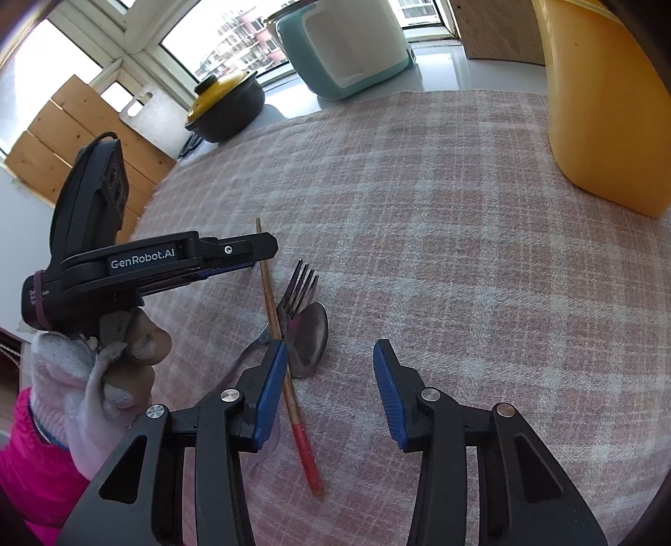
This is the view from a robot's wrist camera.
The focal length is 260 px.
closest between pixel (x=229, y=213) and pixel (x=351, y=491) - Pixel (x=351, y=491).
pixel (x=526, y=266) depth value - 11.6 cm.
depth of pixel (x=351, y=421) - 12.9 cm.
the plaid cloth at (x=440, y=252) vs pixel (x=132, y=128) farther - Pixel (x=132, y=128).
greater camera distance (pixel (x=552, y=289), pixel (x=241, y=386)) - Pixel (x=552, y=289).
